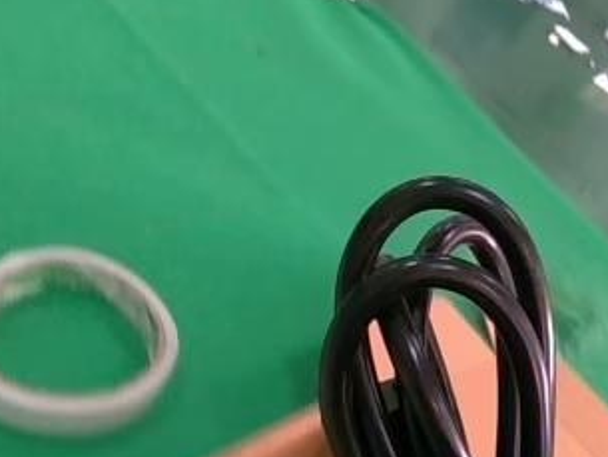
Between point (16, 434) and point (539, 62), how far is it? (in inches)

about 125.3 in

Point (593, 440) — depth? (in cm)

about 44.6 cm

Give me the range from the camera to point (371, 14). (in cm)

about 78.0 cm

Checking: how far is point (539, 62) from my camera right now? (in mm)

about 3211 mm

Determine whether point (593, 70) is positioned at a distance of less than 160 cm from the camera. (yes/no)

no

